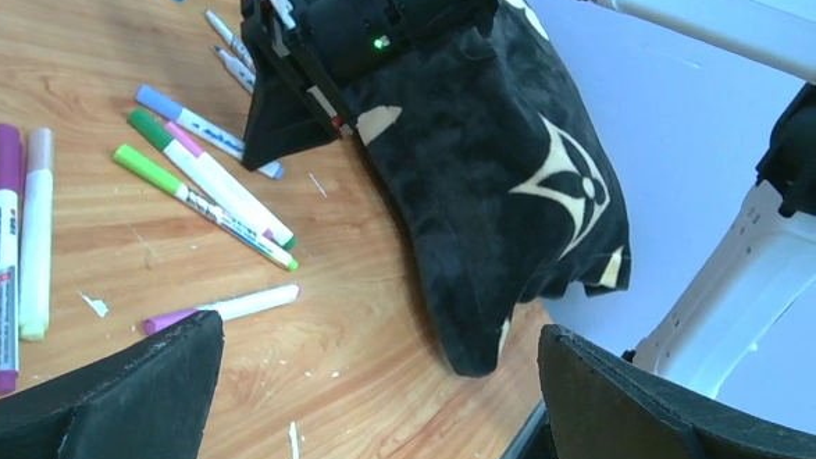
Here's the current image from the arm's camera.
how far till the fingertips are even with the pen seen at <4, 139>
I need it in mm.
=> Estimated 137 mm.
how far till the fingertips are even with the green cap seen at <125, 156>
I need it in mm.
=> Estimated 176 mm.
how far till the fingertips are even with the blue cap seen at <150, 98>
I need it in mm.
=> Estimated 242 mm.
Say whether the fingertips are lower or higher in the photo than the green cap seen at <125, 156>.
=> In the photo, the fingertips appear lower than the green cap seen at <125, 156>.
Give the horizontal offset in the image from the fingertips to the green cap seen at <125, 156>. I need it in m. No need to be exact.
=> Roughly 0.16 m left.
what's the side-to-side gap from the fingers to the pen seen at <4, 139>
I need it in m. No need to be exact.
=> 0.19 m left to line up with the pen seen at <4, 139>.
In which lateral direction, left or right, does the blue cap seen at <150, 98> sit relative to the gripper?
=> I'm going with left.
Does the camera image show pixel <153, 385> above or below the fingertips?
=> In the camera image, pixel <153, 385> is below the fingertips.
